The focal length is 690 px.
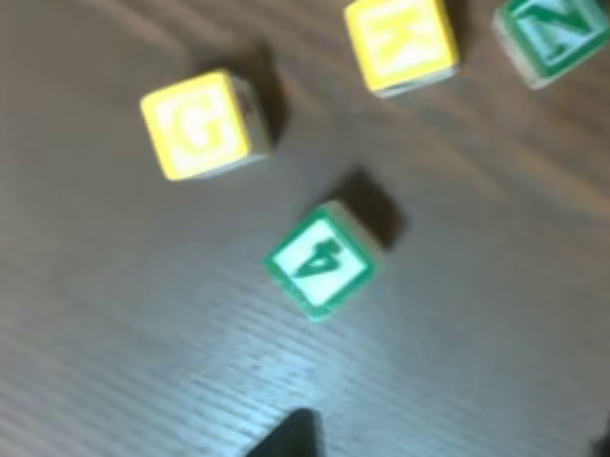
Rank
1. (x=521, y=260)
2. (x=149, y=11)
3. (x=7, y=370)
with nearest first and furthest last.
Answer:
(x=521, y=260) → (x=149, y=11) → (x=7, y=370)

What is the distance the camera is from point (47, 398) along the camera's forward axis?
0.30 metres

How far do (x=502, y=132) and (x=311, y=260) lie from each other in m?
0.09

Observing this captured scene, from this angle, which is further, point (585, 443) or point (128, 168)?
point (128, 168)

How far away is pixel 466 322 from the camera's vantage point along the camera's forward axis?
26.2cm

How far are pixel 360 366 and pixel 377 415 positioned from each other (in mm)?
21

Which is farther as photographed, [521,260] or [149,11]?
[149,11]

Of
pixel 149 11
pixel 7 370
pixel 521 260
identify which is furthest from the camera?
pixel 7 370

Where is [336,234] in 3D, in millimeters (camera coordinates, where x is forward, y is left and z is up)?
(239, -12, -2)

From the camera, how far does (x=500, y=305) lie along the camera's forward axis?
0.26 m

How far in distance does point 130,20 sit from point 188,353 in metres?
0.13

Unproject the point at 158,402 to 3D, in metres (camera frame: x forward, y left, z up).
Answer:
(0.292, 0.055, -0.068)

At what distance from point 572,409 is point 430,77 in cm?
13.8

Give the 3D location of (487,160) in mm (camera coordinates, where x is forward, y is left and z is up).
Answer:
(254, -69, 26)

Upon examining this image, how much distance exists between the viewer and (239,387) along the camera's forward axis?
0.931ft

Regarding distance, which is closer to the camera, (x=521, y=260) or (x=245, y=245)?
(x=521, y=260)

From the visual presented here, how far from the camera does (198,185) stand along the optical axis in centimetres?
27.9

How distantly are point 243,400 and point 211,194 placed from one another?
0.08 metres

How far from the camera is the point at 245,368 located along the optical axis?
0.28m

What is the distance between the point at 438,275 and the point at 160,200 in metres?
0.11

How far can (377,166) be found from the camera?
26.3 cm

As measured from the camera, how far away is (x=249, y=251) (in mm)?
277

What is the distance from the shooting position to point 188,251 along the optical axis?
0.928ft
